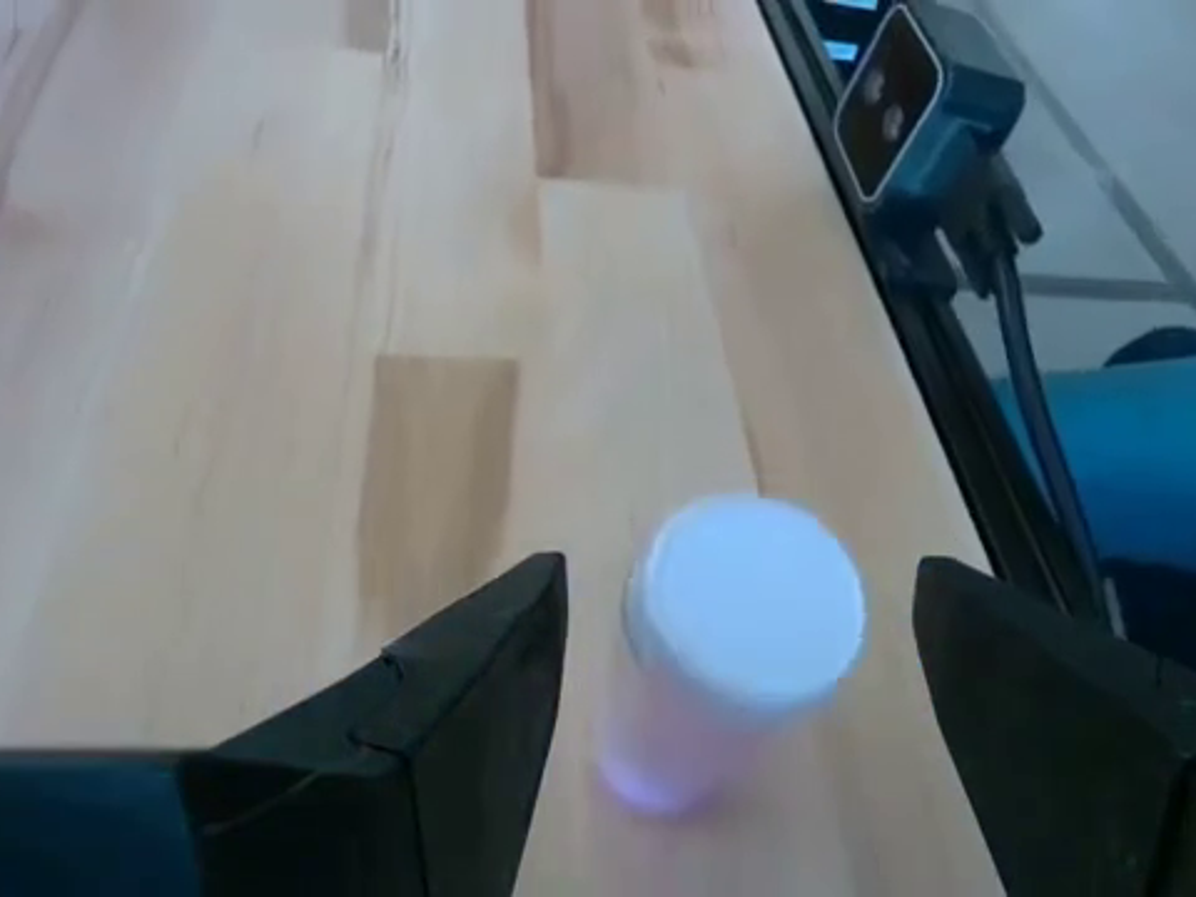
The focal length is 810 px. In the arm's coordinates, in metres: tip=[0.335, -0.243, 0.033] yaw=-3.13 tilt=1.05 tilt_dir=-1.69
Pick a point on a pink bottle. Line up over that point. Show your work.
Pink bottle: pixel (741, 601)
Going straight down, the gripper lands at: (757, 596)
Gap right in the picture ≈ -0.007 m
Gap up in the picture ≈ -0.010 m
Picture right, in the arm's axes = (cos(yaw), sin(yaw)) = (cos(-3.13), sin(-3.13)) = (-1.000, -0.012)
Picture up, in the arm's axes = (-sin(yaw), cos(yaw)) = (0.012, -1.000)
Move = gap right × picture right + gap up × picture up = -0.007 × (-1.000, -0.012) + (-0.010) × (0.012, -1.000) = (0.007, 0.010) m
Target = tip + move = (0.335, -0.243) + (0.007, 0.010) = (0.342, -0.233) m
Distance to move = √(0.007² + 0.010²) = 0.012 m
Lined up already (within 0.02 m)? 0.012 < 0.02, so yes
